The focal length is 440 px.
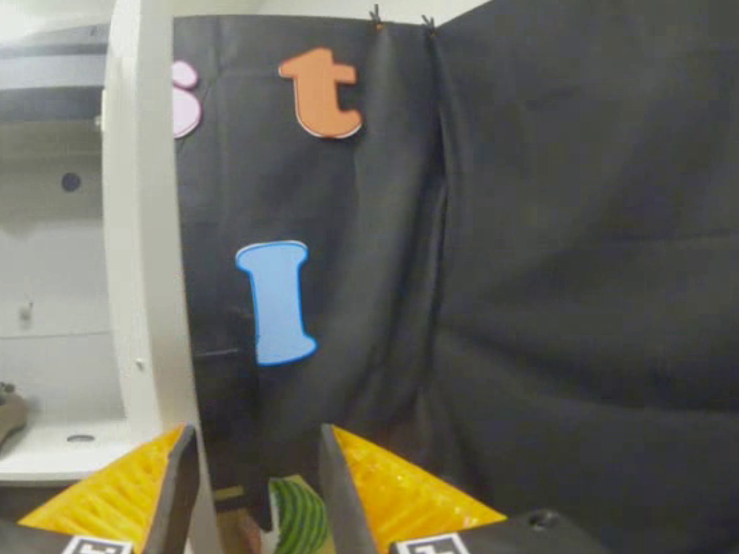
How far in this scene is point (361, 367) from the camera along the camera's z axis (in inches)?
40.63

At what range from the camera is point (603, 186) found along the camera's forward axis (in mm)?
728

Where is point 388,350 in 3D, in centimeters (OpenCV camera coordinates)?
(5.1, 20.6, 106.8)

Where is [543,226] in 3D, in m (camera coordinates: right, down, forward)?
(0.363, -0.112, 0.851)

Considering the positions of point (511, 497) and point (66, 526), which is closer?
point (66, 526)

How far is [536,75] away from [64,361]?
3.702ft

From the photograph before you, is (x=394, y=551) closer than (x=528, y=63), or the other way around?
(x=394, y=551)

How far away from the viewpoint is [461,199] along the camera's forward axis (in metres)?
1.036

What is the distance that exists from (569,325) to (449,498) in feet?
2.633

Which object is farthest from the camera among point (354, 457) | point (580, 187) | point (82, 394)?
point (580, 187)

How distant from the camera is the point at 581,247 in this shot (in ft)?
2.557

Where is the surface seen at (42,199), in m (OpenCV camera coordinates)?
(-0.555, -0.152, 0.589)

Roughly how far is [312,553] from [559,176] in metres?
0.938

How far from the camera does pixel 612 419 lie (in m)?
0.711

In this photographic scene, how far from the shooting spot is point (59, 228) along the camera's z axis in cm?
60.8

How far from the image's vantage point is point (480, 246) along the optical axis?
0.997m

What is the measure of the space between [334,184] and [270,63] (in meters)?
0.378

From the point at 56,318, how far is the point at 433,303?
2.791 feet

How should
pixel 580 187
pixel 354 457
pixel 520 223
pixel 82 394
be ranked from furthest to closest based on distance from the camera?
pixel 520 223 → pixel 580 187 → pixel 82 394 → pixel 354 457

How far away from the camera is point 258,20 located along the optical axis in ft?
2.951

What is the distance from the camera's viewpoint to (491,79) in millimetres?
912

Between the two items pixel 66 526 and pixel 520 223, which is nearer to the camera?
pixel 66 526

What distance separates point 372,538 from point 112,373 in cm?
73.7
